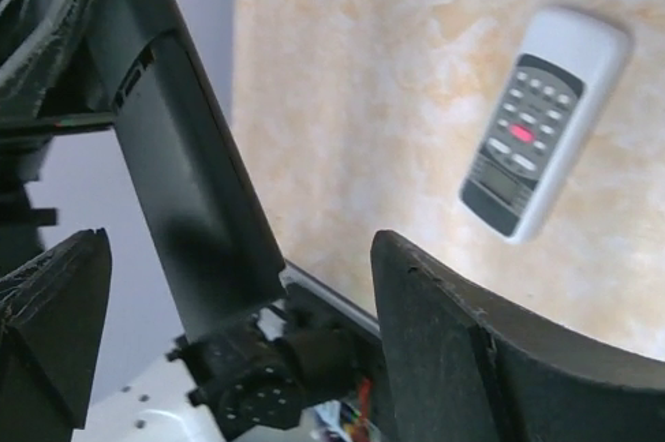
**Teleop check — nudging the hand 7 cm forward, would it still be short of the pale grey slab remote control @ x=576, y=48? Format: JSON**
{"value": true}

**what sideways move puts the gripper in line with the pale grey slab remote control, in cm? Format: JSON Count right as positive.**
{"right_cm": 17.3}

